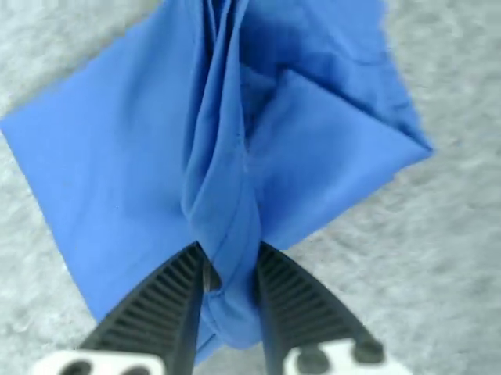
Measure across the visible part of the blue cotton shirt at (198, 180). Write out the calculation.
Physical size ≈ 20.9 cm
Endpoints: (70, 273), (386, 45)
Apparent size = √((386 − 70)² + (273 − 45)²) = 390 px
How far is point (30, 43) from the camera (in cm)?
18.5
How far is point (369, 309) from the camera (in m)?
0.20
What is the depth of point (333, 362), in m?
0.07
